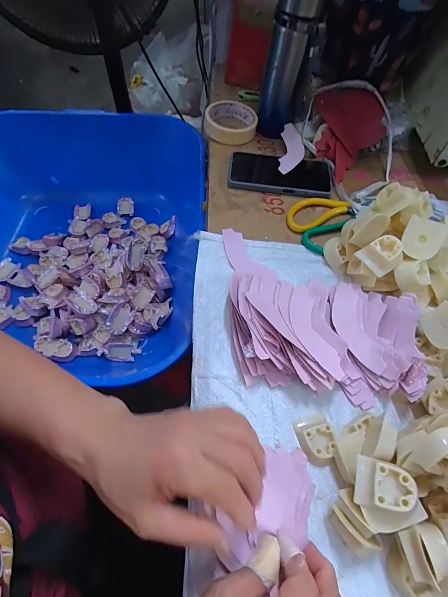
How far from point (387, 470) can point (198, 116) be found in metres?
1.01

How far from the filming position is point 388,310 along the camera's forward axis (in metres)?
0.37

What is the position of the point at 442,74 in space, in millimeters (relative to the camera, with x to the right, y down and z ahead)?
(328, -337, 468)

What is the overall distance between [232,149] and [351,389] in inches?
16.24

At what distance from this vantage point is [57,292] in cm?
58.2

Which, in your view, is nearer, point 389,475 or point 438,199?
point 389,475

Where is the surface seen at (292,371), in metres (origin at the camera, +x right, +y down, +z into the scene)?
(0.070, 0.075, 0.320)

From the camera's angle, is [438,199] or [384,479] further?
[438,199]

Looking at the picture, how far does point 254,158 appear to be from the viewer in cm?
53.9

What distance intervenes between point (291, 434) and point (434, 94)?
1.802 ft

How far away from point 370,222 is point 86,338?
50.0cm

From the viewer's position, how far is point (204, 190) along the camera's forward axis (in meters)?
0.55

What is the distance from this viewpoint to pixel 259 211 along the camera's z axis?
46.4 centimetres

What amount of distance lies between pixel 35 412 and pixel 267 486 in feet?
0.67

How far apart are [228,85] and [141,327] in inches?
20.61

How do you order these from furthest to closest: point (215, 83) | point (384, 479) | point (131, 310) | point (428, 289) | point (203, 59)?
point (203, 59) → point (215, 83) → point (131, 310) → point (428, 289) → point (384, 479)

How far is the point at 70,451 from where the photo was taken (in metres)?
0.23

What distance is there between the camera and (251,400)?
329 mm

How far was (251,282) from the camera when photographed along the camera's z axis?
369mm

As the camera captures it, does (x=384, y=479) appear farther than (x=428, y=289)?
No

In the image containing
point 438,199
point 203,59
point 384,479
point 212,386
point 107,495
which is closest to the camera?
point 107,495

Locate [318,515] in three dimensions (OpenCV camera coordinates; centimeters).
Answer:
(8.5, 19.6, 28.0)

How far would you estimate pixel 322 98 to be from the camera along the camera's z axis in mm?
515
